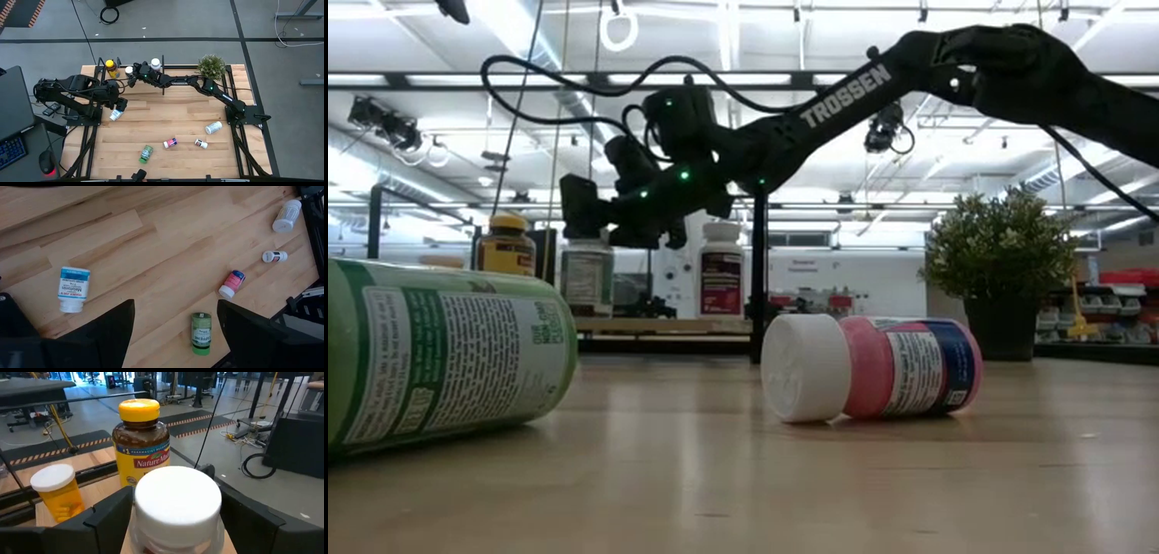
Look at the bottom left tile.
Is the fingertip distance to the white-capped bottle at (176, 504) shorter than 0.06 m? Yes.
